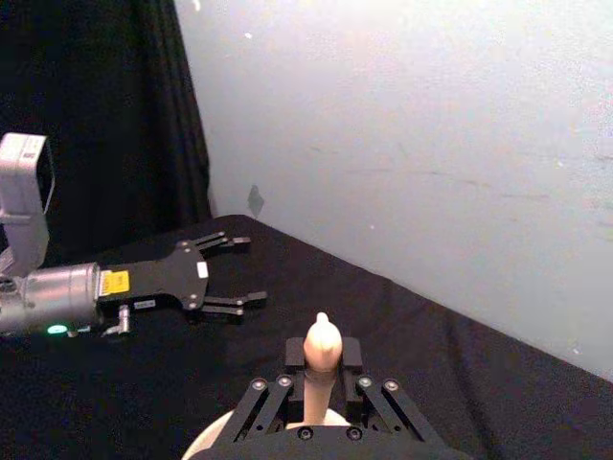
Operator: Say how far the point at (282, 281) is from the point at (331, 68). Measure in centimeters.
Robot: Close to 32.9cm.
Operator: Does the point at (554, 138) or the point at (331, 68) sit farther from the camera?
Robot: The point at (331, 68) is the more distant one.
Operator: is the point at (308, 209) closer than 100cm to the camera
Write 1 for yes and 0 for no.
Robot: 1
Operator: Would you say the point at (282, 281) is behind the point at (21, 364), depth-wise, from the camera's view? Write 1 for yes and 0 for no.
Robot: 1
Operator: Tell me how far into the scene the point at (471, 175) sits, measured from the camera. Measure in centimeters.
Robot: 43.1cm or so.
